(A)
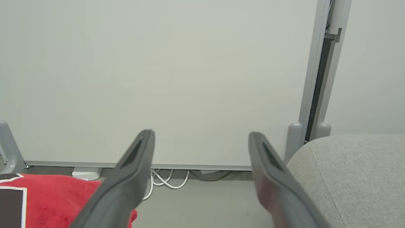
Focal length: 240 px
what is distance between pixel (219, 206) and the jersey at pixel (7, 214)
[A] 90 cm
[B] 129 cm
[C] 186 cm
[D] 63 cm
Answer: D
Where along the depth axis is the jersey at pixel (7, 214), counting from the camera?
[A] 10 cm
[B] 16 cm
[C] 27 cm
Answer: B
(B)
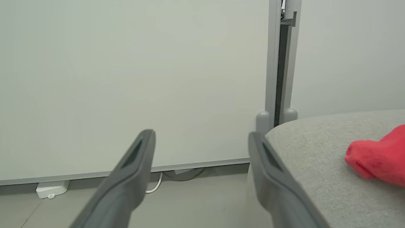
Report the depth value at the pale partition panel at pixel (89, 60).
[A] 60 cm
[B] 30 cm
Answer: A
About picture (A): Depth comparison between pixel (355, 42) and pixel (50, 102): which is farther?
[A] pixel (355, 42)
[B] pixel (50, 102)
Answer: B
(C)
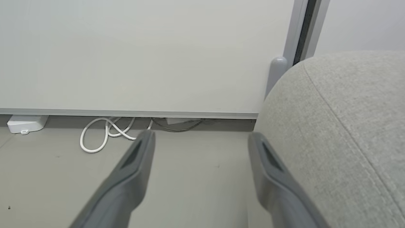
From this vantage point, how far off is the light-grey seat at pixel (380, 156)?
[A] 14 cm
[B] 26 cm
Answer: A
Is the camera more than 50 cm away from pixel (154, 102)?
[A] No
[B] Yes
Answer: B
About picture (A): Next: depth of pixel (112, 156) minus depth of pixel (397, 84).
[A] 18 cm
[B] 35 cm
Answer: A
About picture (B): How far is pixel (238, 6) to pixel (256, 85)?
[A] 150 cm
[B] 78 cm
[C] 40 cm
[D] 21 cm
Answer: D
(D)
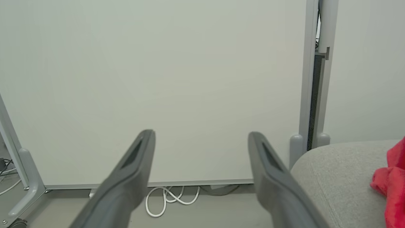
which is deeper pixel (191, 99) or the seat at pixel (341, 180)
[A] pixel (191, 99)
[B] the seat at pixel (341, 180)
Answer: A
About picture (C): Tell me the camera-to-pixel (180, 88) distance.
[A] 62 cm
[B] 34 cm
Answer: A
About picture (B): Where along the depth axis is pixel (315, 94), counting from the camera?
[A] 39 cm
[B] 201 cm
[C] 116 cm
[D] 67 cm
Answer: D
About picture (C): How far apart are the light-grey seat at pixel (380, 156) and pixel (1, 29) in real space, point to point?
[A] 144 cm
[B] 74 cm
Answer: B
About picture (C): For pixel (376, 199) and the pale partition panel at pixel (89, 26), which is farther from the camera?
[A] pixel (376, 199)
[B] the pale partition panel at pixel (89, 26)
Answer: B
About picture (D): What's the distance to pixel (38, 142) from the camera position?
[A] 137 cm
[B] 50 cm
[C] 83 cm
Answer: C
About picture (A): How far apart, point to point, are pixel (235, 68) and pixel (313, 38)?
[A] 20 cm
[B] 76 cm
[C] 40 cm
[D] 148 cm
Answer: A
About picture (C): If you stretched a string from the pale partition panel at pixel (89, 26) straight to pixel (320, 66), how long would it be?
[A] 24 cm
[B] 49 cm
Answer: B
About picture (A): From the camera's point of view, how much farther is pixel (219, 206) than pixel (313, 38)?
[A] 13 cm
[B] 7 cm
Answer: A
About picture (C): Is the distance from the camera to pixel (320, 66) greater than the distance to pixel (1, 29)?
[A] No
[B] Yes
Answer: A
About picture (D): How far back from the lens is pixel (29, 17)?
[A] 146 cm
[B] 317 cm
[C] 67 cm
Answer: C
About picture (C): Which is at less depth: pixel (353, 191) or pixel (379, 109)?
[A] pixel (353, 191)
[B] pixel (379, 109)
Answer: A
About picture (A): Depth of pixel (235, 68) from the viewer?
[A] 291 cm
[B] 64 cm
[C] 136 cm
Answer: B
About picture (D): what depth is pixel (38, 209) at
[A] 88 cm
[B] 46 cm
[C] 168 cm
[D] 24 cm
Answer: A
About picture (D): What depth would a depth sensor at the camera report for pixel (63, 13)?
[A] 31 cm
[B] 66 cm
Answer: B
